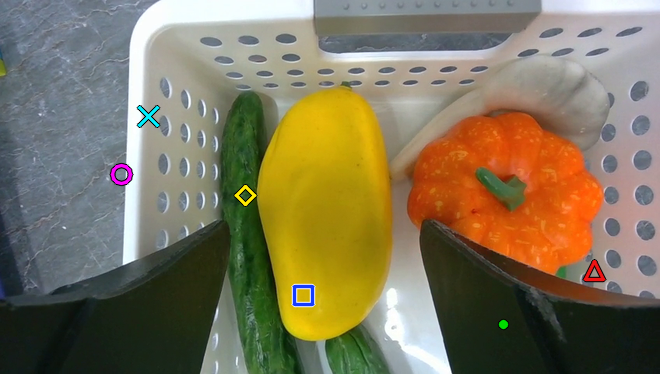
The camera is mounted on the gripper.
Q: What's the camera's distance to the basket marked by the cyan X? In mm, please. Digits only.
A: 118
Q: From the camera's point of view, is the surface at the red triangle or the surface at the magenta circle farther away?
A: surface at the magenta circle
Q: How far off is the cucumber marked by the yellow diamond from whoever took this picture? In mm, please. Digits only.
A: 170
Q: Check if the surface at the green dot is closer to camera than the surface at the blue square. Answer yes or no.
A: Yes
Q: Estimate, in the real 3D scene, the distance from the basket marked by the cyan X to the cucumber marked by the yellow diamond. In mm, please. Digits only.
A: 63
